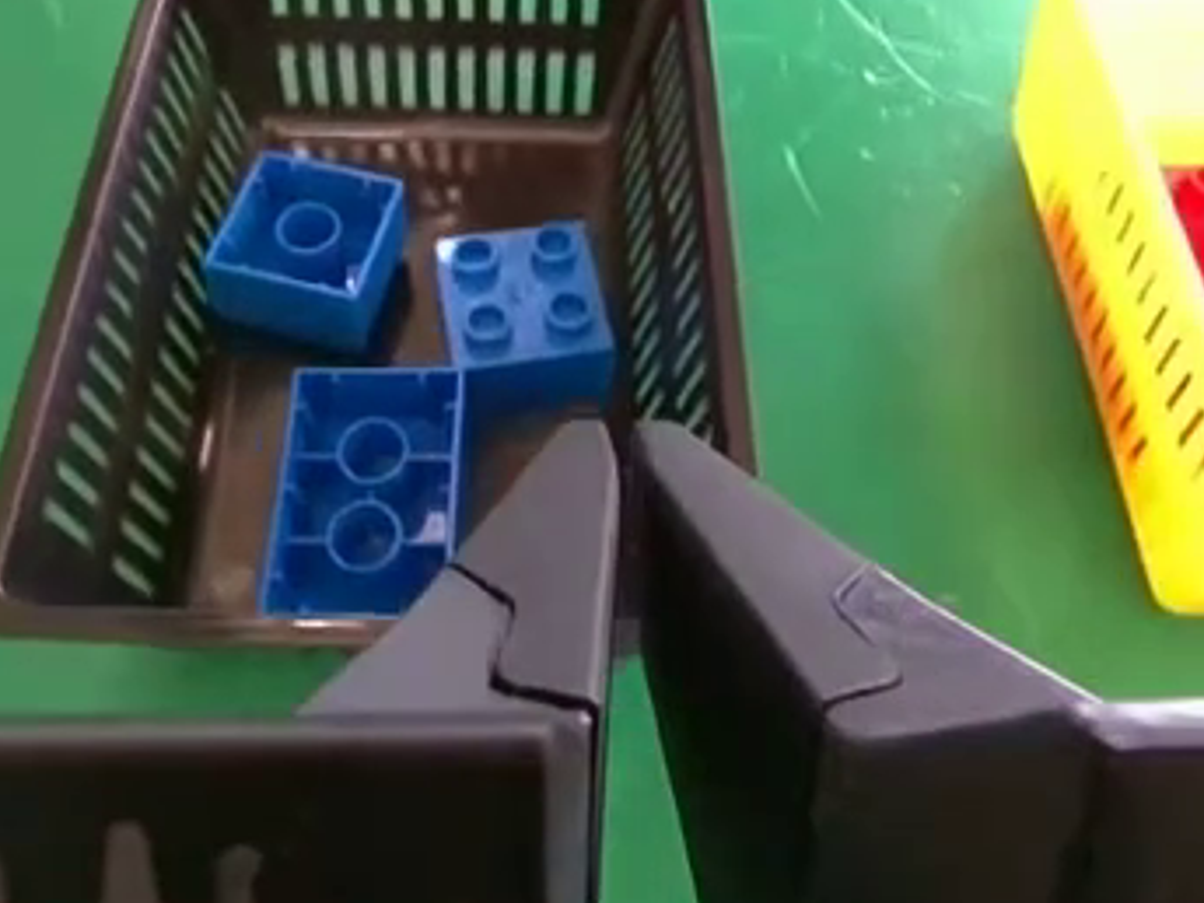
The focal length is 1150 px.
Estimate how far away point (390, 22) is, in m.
0.25
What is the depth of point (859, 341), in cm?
24.7
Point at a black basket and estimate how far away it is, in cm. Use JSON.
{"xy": [467, 54], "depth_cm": 26.6}
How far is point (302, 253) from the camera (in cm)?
22.6
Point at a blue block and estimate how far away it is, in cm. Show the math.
Pixel: (306, 250)
Opposite edges: (279, 335), (330, 164)
Apparent size = sqrt((330 - 279)**2 + (335 - 164)**2) = 178 px
True size ~ 3.7 cm
Depth = focal length * true size / apparent size = 1150 * 3.7 / 178 = 23.9 cm
